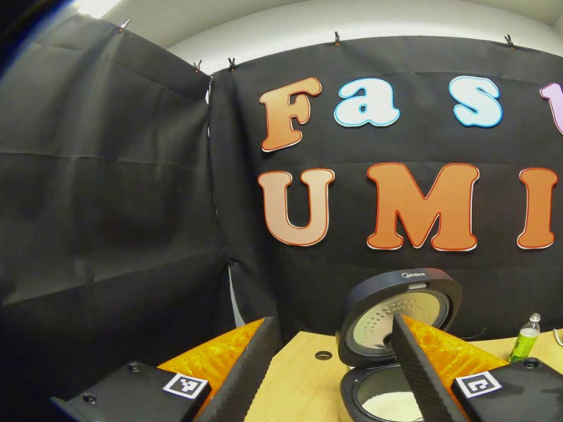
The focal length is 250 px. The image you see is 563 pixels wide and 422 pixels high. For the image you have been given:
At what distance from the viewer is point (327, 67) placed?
0.882 meters

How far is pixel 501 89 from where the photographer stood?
20.62 inches

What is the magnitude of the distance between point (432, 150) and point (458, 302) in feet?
1.850

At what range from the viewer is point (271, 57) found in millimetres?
1019

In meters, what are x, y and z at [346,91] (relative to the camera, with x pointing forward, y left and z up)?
(0.832, -0.229, 0.524)

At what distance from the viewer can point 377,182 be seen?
0.771 meters

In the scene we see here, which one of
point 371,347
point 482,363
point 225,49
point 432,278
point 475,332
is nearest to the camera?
point 482,363

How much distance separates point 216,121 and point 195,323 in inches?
41.18

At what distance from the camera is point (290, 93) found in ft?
3.169

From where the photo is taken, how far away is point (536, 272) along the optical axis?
482 millimetres

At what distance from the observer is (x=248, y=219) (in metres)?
1.124

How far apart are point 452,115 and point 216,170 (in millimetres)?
1025

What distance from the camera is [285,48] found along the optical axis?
100.4 cm

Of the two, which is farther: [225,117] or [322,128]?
[225,117]

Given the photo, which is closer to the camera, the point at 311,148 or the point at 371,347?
the point at 371,347

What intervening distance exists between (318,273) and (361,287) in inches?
22.83

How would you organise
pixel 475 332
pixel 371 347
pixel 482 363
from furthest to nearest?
pixel 475 332
pixel 371 347
pixel 482 363

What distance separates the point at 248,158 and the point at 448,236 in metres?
0.903

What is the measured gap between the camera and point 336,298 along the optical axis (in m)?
0.889

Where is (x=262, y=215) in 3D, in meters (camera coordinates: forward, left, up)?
(1.109, 0.088, -0.021)

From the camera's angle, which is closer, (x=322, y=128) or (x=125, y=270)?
(x=125, y=270)

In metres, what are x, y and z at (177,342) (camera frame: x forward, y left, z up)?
(0.800, 0.443, -0.575)

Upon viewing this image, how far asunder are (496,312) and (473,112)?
2.665 feet
